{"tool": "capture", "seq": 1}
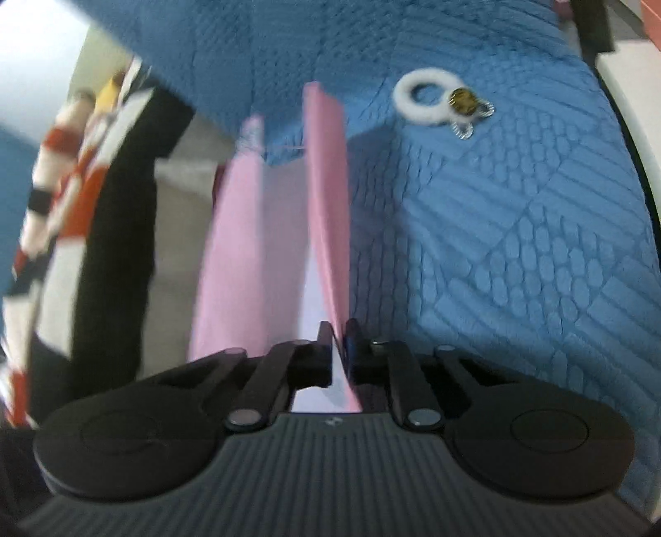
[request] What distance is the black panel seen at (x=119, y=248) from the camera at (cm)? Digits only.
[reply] 24.5
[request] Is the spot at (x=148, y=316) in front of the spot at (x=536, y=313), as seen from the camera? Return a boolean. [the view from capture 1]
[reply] False
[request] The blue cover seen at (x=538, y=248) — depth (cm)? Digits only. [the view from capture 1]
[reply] 12.0
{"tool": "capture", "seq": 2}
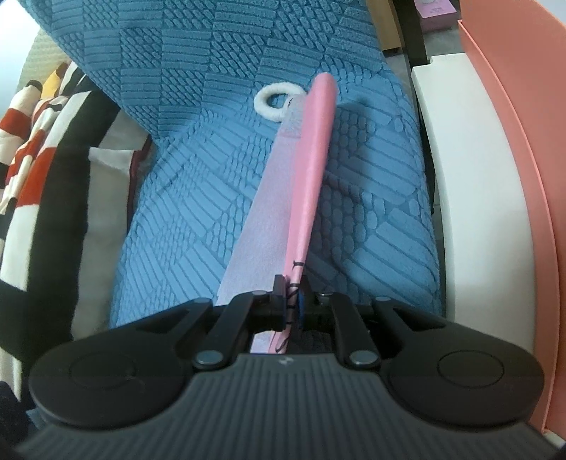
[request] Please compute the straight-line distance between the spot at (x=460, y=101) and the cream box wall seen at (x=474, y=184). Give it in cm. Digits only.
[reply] 8.1
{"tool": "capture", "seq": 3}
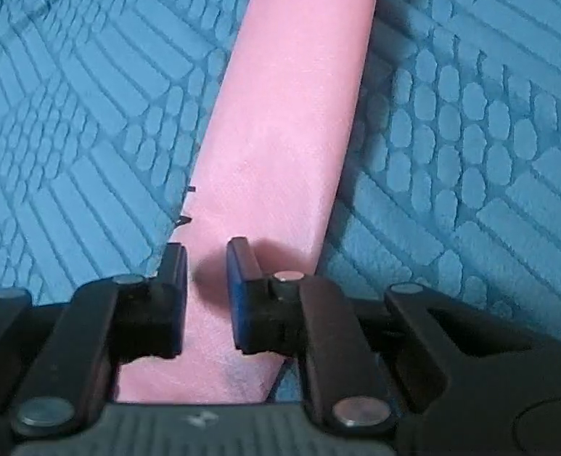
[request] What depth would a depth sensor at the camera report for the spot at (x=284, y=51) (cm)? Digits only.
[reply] 14.8
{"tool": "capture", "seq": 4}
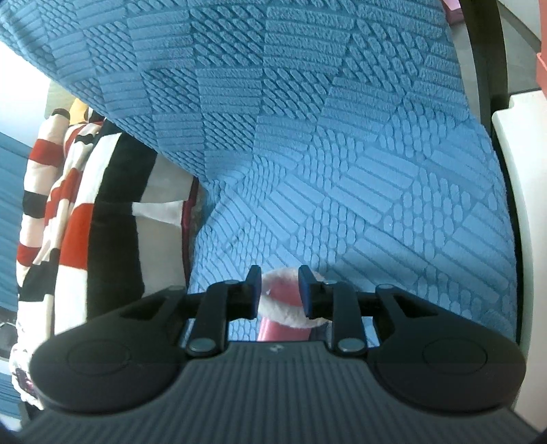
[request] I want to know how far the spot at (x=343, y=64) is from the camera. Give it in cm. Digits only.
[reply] 16.7
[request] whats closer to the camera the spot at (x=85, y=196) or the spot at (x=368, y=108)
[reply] spot at (x=368, y=108)
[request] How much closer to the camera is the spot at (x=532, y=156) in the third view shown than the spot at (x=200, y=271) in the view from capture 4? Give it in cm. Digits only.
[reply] 17.1
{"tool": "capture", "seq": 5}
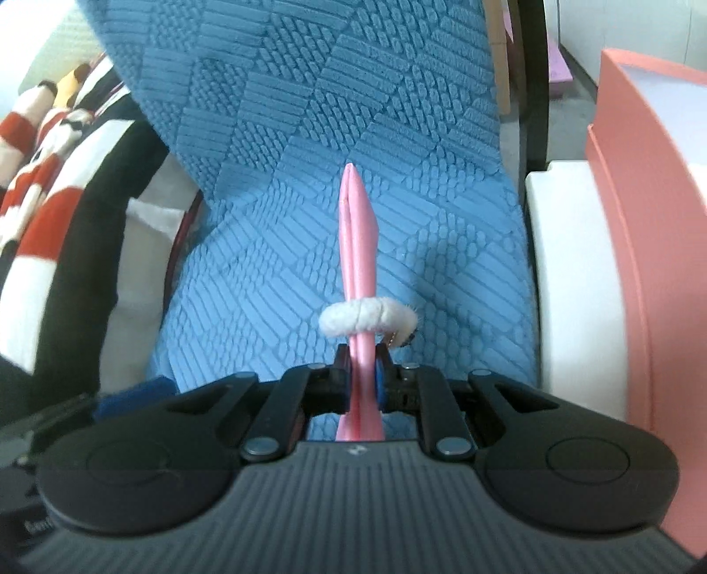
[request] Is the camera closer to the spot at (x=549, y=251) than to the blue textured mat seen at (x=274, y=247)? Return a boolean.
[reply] True
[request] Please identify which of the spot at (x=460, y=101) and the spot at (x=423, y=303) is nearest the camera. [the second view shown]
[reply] spot at (x=423, y=303)
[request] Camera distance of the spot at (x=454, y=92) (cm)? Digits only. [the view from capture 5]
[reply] 21.9
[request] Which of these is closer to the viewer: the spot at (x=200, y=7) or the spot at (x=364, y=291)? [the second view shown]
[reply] spot at (x=364, y=291)
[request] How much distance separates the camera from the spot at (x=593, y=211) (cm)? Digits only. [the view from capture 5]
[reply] 21.8
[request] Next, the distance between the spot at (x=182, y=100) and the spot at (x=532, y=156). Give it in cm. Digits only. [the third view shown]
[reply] 13.2
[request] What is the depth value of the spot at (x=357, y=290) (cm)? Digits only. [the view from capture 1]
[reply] 18.6
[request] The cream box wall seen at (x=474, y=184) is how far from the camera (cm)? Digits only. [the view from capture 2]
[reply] 14.1
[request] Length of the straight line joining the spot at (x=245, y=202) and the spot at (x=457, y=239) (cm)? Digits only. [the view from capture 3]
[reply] 6.2
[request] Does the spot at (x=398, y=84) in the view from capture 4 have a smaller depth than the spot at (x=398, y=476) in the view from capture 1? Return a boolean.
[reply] False
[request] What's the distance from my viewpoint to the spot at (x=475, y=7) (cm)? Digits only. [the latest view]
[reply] 15.7
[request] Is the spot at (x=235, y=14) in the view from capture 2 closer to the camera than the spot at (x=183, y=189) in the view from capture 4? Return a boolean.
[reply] True
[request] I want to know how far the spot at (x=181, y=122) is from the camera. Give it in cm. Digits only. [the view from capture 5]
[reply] 27.9
